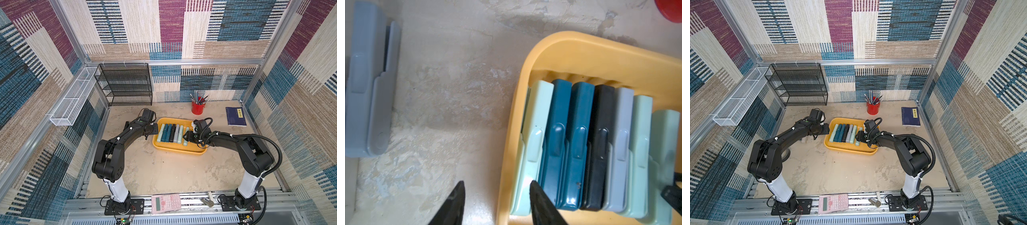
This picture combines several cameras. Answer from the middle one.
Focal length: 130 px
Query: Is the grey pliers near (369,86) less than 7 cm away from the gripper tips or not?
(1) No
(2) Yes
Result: 1
